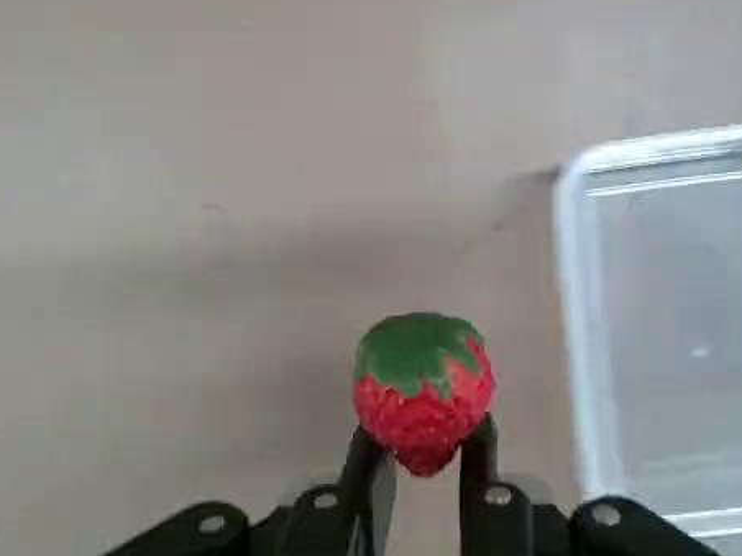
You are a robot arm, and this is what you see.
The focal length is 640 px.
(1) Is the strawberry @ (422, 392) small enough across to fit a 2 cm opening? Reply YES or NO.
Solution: NO
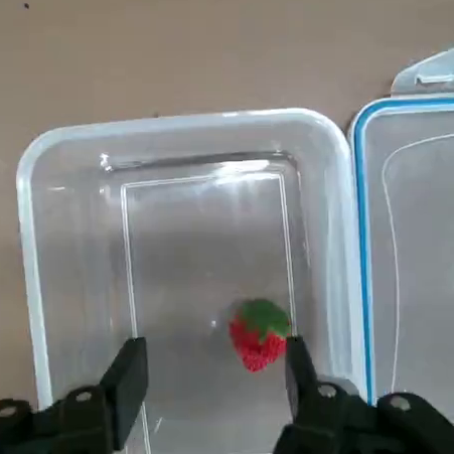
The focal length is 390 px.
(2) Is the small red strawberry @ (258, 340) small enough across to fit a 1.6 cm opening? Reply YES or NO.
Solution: NO
